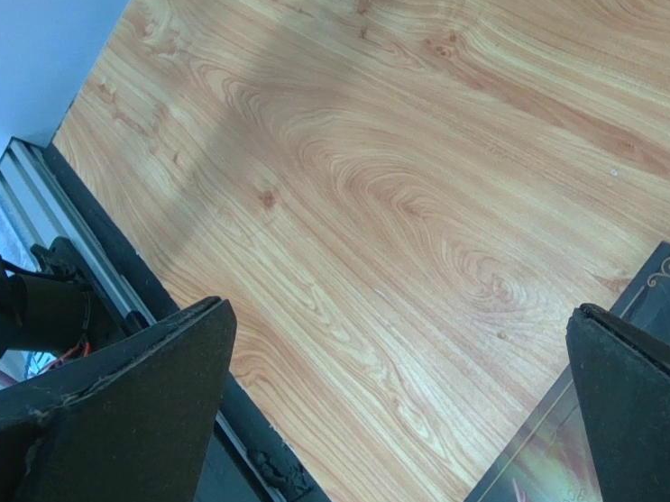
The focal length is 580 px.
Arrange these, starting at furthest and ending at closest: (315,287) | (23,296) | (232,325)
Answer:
(23,296)
(315,287)
(232,325)

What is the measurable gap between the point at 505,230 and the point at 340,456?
171 millimetres

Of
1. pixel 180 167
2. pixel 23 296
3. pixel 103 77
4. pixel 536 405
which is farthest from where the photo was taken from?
pixel 103 77

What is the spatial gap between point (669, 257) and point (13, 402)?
0.270m

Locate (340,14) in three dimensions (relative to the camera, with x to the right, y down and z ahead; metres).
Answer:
(0.005, -0.181, 0.444)

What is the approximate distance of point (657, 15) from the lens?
29.3 centimetres

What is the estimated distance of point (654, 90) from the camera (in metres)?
0.286

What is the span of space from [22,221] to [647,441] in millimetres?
708

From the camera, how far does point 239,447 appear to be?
419mm

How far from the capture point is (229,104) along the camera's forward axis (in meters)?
0.502

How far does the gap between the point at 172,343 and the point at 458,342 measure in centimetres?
23.3

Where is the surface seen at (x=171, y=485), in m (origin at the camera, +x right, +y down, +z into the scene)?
(-0.032, 0.046, 0.118)

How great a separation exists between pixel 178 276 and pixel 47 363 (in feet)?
0.499

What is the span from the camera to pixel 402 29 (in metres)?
0.402

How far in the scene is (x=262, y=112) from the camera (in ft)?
1.554

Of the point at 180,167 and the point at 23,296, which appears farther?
the point at 180,167

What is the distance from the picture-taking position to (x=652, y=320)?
0.856 feet

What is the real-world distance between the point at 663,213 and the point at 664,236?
0.48 inches

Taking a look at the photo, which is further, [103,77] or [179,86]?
[103,77]

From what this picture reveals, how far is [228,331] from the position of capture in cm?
15.4

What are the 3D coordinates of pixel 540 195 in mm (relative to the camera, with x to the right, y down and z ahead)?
(115, -31, 313)

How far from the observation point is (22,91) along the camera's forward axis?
0.711 m

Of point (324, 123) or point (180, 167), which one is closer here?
point (324, 123)
